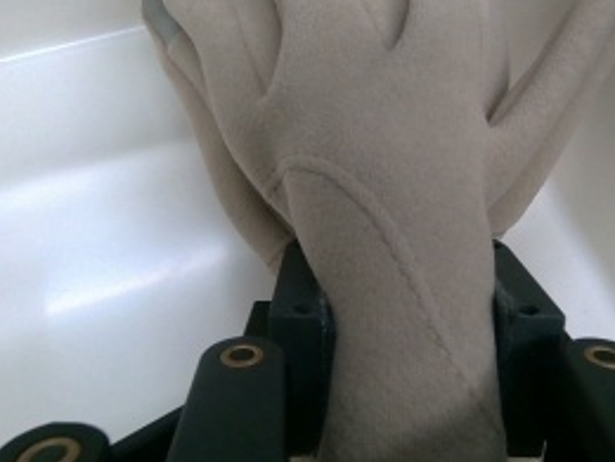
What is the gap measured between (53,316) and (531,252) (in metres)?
0.15

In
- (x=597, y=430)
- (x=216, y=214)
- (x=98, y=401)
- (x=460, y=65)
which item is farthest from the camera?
(x=216, y=214)

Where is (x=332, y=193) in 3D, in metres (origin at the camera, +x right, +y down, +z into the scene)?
(0.004, -0.006, 0.085)

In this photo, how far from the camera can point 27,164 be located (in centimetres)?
17.3

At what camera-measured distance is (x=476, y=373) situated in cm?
7.5

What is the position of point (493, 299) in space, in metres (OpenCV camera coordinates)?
(0.030, 0.011, 0.081)

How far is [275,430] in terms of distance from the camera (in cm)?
5.8

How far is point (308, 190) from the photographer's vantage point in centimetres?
8.7

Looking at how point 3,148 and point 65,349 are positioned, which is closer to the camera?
point 65,349

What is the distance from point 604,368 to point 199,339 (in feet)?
0.38

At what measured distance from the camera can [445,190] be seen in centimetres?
8.4

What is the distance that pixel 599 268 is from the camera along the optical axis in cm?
16.9

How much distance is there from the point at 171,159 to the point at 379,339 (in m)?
0.12

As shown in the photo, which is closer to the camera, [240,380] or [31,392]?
[240,380]

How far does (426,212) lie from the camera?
0.270 ft

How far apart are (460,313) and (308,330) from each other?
24 mm

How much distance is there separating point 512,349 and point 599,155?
0.12 meters

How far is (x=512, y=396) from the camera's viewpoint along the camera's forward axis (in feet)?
0.25

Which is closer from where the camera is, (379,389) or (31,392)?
(379,389)

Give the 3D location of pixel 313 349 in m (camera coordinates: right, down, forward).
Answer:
(0.001, 0.018, 0.077)

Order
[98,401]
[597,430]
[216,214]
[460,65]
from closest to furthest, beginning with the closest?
[597,430] < [460,65] < [98,401] < [216,214]

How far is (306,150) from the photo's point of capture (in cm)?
8.8

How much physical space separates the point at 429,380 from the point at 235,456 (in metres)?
0.03
